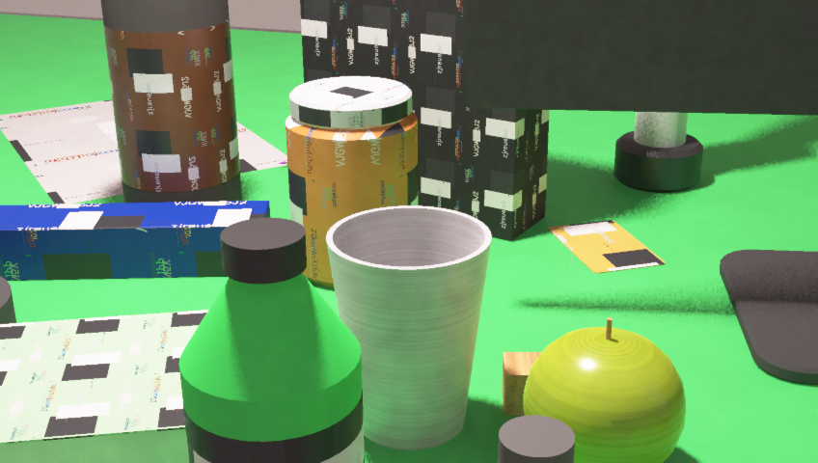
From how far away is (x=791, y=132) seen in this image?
1.026 metres

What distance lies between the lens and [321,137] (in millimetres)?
671

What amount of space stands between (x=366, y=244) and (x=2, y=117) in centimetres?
67.8

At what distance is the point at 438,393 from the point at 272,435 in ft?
0.534

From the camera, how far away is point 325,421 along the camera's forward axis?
15.02 inches

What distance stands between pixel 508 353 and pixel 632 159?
0.344 meters

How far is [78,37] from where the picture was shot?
1.452m

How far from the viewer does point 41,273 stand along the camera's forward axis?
2.384 feet

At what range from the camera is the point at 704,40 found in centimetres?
60.7

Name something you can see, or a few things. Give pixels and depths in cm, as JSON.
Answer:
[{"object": "cup", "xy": [411, 315], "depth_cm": 50.0}, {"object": "bottle", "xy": [271, 360], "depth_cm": 37.2}]

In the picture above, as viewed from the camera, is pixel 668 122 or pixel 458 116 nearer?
pixel 458 116

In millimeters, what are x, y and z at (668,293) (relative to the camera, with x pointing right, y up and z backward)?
(170, -41, -702)

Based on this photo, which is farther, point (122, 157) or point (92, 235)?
point (122, 157)

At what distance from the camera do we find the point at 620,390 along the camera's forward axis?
0.476 m

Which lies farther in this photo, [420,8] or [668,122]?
[668,122]

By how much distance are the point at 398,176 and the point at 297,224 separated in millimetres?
305

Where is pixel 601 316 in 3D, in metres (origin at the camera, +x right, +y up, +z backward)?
(0.120, -0.053, -0.672)

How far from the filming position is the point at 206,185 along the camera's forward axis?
77.8 cm
